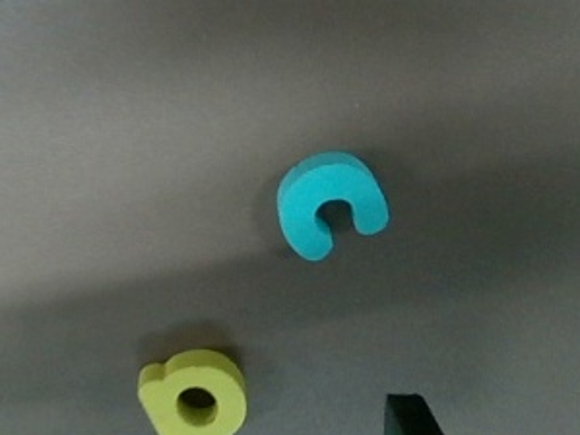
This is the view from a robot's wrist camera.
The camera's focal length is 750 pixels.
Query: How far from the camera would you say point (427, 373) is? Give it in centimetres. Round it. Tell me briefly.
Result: The z-distance from the camera to point (427, 373) is 21 cm.
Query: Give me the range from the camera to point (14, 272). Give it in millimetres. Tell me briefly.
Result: Point (14, 272) has a depth from the camera of 183 mm.
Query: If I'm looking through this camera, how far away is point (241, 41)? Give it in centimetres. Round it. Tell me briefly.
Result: The distance between the lens and point (241, 41) is 17 cm.
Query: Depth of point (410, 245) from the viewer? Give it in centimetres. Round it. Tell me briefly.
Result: Measured from the camera, point (410, 245) is 19 cm away.
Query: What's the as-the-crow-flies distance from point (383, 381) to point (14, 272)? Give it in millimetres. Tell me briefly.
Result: The segment joining point (383, 381) and point (14, 272) has a length of 99 mm.
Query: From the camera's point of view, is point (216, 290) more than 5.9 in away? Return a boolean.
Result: true
